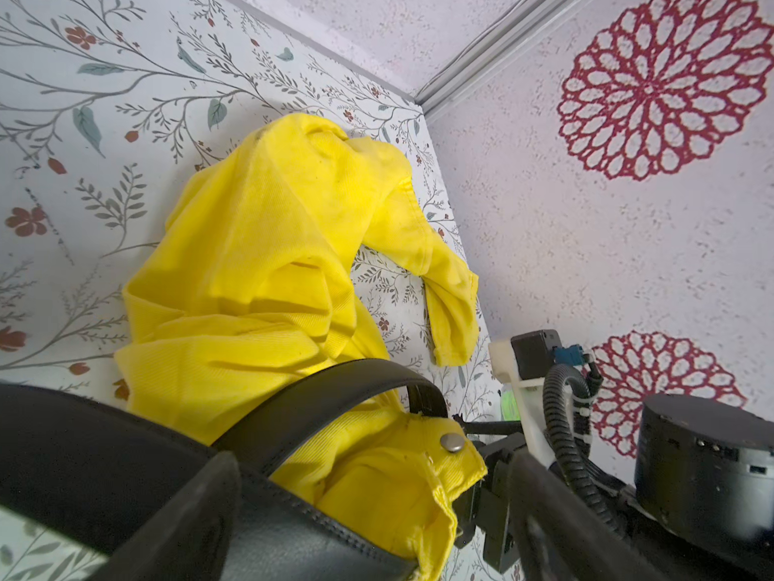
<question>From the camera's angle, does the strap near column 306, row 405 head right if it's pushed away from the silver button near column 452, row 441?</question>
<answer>No.</answer>
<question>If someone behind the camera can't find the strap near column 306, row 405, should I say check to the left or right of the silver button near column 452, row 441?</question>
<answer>Left.</answer>
